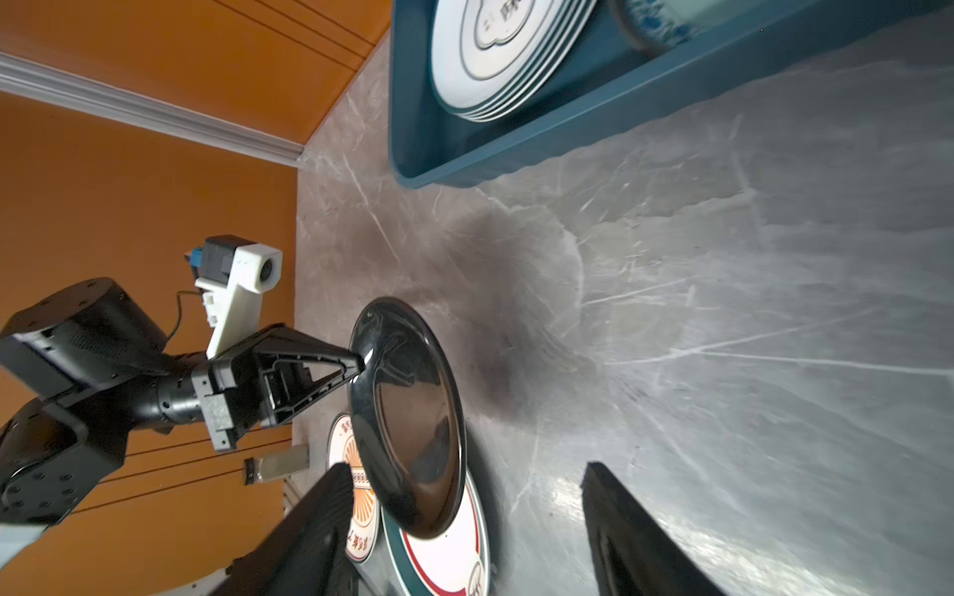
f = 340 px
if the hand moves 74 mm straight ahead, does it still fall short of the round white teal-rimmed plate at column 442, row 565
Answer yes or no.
Yes.
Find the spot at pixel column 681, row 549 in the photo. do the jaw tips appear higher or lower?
Higher.
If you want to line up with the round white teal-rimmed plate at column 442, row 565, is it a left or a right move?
Left.
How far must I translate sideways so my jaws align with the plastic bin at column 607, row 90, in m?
Right by 0.065 m.
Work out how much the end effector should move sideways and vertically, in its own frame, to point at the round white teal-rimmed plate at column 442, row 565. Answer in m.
Left by 0.020 m; down by 0.285 m.
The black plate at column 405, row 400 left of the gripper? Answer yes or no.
Yes.
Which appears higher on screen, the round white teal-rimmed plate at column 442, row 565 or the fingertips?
The fingertips.
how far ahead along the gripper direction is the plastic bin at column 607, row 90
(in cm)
10.6 cm.
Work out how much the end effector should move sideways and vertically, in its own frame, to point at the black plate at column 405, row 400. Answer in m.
Left by 0.042 m; down by 0.094 m.
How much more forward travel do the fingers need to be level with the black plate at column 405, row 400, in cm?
12.6 cm.
